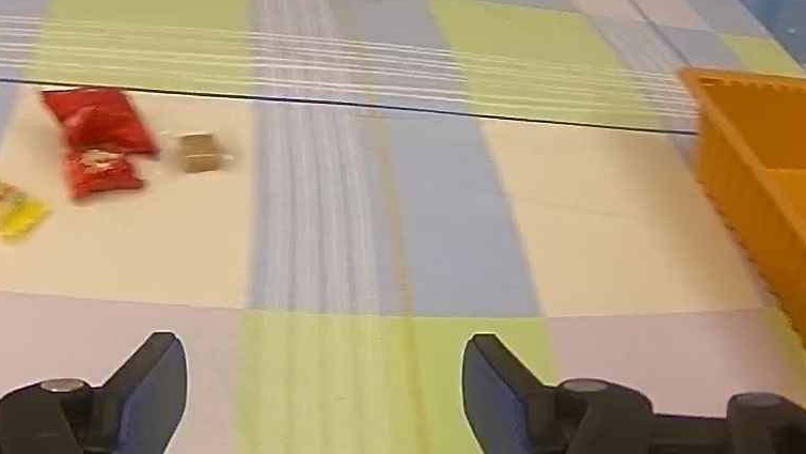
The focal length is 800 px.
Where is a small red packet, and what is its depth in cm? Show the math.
Position in the image: (95, 171)
Endpoints: (67, 176), (132, 164)
Apparent size = sqrt((132 - 67)**2 + (176 - 164)**2) = 66 px
Physical size ~ 3.5 cm
Depth = focal length * physical size / apparent size = 800 * 3.5 / 66 = 42.4 cm
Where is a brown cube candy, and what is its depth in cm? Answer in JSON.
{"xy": [196, 152], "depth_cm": 43.8}
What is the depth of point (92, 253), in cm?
37.9
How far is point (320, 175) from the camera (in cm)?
45.3
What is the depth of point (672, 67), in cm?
62.5
